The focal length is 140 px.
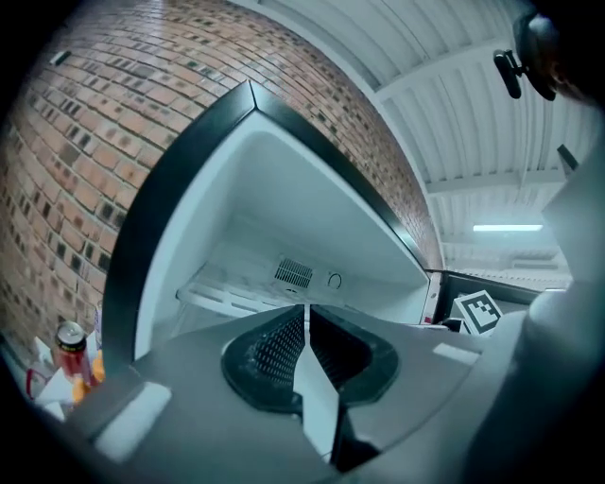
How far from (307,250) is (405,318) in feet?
0.84

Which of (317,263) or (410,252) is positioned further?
(317,263)

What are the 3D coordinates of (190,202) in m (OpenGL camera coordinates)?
(-0.049, 0.015, -0.052)

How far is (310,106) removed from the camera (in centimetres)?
49.4

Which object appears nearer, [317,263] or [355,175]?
[355,175]

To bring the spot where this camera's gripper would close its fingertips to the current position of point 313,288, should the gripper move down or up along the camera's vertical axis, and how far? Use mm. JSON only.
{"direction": "down", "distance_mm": 71}

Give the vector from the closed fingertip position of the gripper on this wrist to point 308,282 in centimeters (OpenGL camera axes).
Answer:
(0.2, -5.2, -22.0)

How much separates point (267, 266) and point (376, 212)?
0.735 feet

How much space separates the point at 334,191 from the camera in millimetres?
104

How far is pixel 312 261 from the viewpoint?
333 millimetres

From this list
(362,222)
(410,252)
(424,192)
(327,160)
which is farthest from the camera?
(424,192)

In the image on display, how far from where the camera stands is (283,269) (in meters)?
0.30

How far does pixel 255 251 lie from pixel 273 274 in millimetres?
60

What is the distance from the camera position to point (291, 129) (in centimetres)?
7.7

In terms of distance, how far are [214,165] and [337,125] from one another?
766 mm

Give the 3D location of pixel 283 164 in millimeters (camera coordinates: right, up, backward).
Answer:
(-14, 50, -90)

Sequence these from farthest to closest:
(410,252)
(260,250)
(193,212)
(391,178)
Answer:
(391,178) > (260,250) > (410,252) > (193,212)

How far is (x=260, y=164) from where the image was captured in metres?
0.09

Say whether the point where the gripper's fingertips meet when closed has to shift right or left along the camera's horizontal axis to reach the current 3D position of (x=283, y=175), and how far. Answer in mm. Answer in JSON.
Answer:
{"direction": "left", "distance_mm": 24}

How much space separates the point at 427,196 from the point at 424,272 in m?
2.08

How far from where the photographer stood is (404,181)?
1023 millimetres

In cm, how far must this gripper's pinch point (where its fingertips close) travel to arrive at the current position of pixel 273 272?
19.0

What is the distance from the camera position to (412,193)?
1.15 metres

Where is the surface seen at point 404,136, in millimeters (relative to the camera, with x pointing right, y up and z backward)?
(1163, 1186, -1261)

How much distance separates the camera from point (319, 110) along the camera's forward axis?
519mm

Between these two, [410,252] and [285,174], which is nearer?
[285,174]

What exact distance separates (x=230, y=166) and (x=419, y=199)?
1804 mm
